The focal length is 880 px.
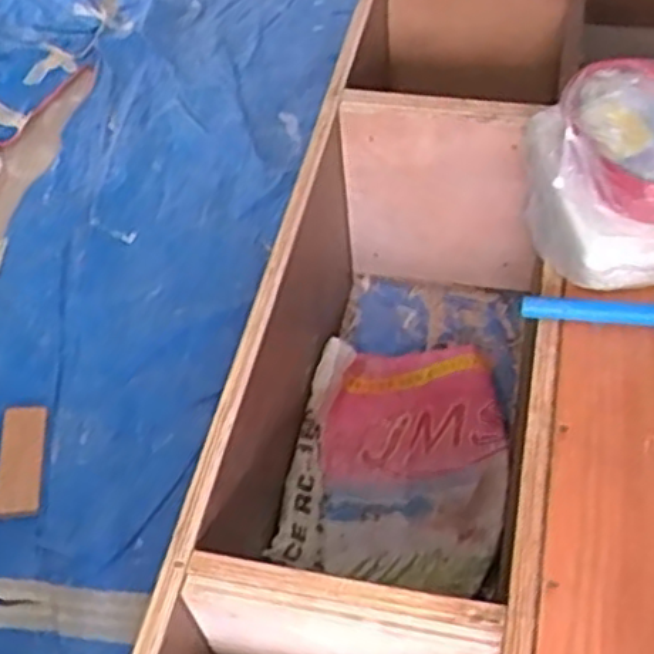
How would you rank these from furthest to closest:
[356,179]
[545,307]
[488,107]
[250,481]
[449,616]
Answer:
[356,179] → [488,107] → [250,481] → [545,307] → [449,616]

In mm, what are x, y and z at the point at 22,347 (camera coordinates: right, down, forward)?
(-427, 29, 1250)

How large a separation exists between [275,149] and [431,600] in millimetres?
967

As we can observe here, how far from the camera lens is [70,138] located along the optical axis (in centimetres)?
151.7

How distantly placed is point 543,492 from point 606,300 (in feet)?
0.640

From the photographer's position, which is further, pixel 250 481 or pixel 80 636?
pixel 80 636

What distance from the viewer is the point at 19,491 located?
3.663ft

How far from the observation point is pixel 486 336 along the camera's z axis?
1.232m

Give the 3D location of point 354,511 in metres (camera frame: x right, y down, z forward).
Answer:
(0.033, 0.222, 1.061)

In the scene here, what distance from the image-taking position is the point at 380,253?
1.161m

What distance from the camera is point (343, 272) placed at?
1220 millimetres

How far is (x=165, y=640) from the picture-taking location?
70.5cm

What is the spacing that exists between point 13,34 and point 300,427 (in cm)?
115.2

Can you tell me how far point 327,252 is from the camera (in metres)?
1.210

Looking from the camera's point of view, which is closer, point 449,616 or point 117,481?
point 449,616

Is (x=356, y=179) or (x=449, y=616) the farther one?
(x=356, y=179)

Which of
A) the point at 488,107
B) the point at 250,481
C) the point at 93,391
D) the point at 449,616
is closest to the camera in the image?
the point at 449,616

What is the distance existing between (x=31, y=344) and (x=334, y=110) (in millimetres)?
554

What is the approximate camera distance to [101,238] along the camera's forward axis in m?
1.362

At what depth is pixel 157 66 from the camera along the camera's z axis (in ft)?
5.243

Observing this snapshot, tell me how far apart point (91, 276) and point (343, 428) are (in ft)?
1.599

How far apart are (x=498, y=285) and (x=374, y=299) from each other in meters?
0.174

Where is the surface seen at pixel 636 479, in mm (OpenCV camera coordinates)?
(252, 124, 710)
